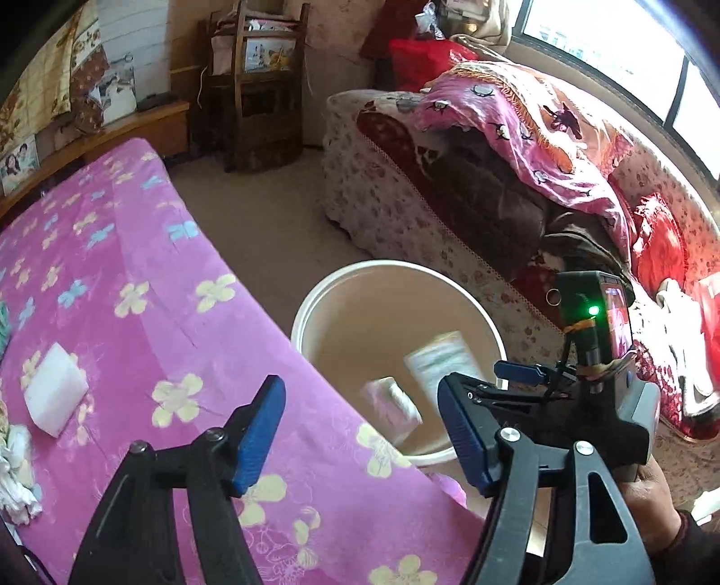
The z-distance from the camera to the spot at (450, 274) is 0.655 m.
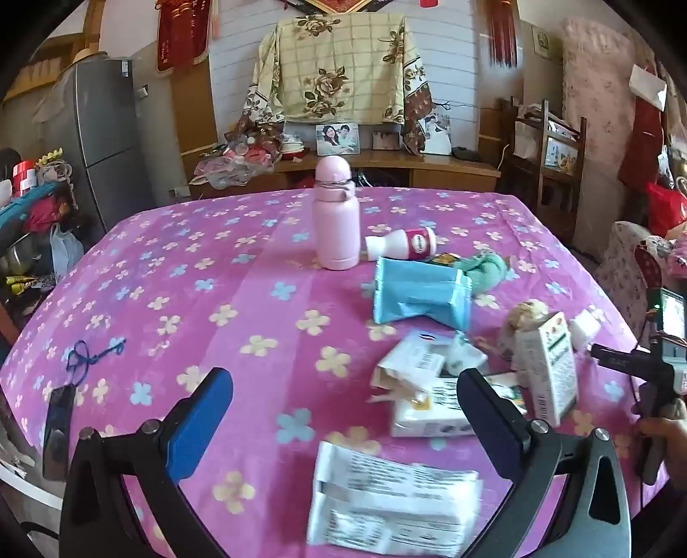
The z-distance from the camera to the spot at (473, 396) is 0.088 m.
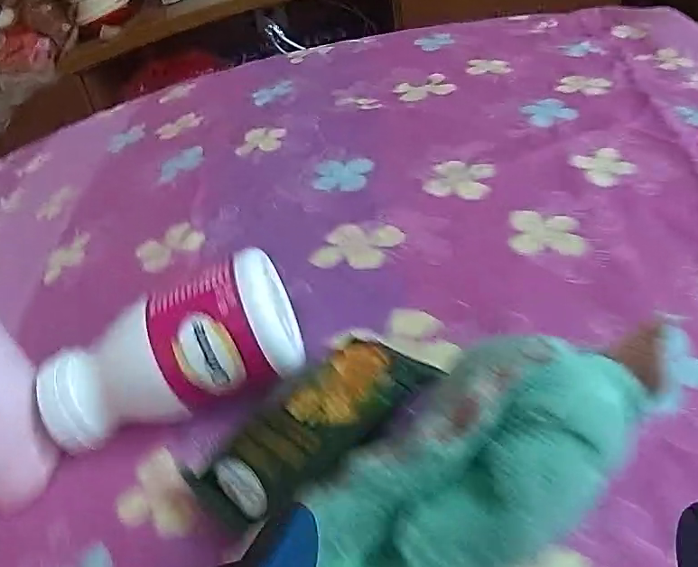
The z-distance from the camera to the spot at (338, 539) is 0.130 m.
